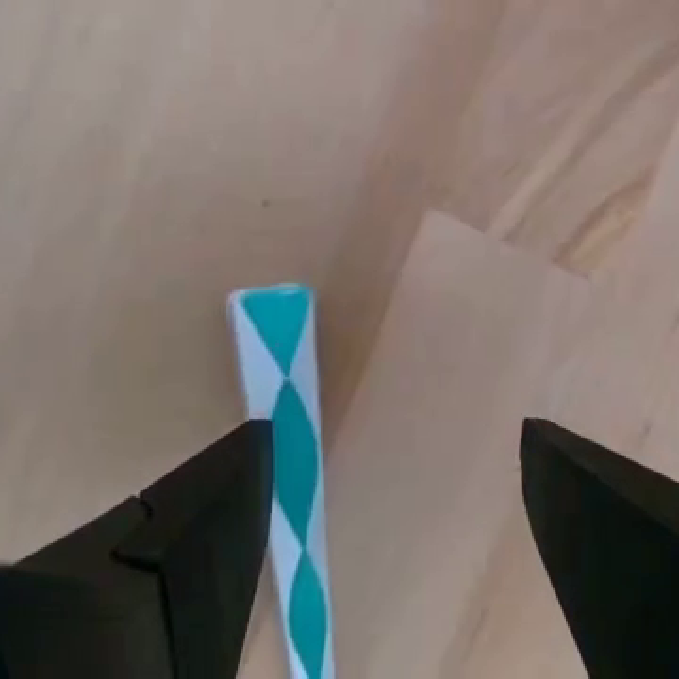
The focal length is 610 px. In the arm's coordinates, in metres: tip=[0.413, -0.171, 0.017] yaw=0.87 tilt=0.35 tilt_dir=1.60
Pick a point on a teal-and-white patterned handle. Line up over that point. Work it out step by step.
Teal-and-white patterned handle: pixel (280, 395)
Going straight down, the gripper lands at: (367, 423)
Error right in the picture ~ -0.020 m
Error up in the picture ~ 0.008 m
Picture right, in the arm's axes = (cos(yaw), sin(yaw)) = (cos(0.87), sin(0.87)) = (0.645, 0.764)
Picture up, in the arm's axes = (-sin(yaw), cos(yaw)) = (-0.764, 0.645)
Move = error right * picture right + error up * picture up = -0.020 * (0.645, 0.764) + 0.008 * (-0.764, 0.645) = (-0.019, -0.010) m
Goal = tip + move = (0.413, -0.171) + (-0.019, -0.010) = (0.394, -0.181) m
Length of the move = sqrt((-0.019)**2 + (-0.010)**2) = 0.021 m
Lined up before moving (within 0.02 m)? 0.021 >= 0.02, so no
